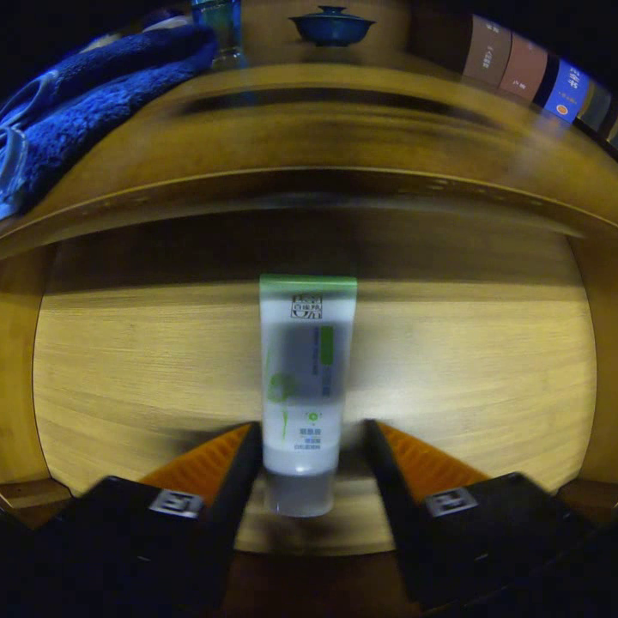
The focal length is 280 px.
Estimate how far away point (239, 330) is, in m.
0.161
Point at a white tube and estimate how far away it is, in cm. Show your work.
Location: (305, 378)
Edges: (263, 396), (344, 396)
Span in pixels = 344 - 263 = 81 px
True span ≈ 3.9 cm
Depth = focal length · true span / span in pixels = 280 · 3.9 / 81 = 13.5 cm
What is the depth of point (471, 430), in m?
0.150
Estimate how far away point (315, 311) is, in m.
0.127
